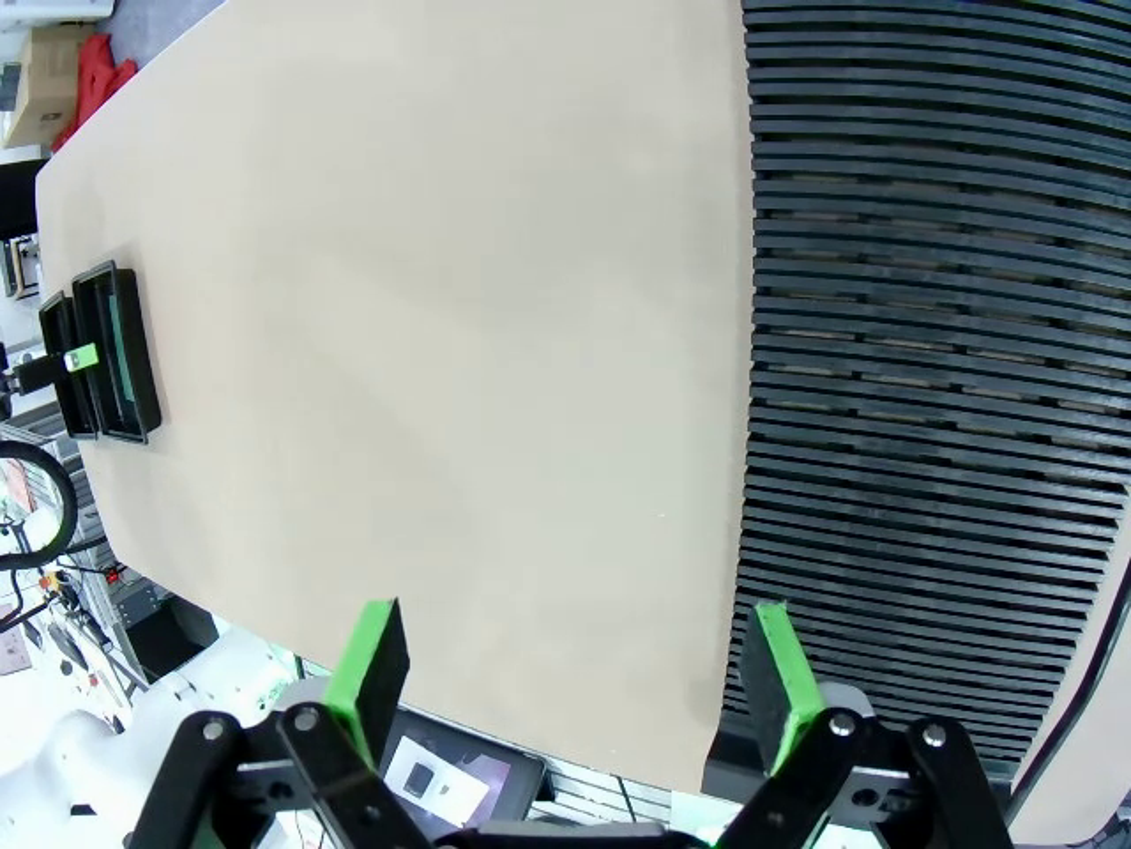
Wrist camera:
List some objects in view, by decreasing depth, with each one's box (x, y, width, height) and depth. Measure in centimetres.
- red cloth: [51, 34, 87, 116]; 171.6 cm
- black plastic tray: [39, 292, 60, 147]; 64.2 cm
- black plastic tray: [72, 262, 89, 180]; 55.1 cm

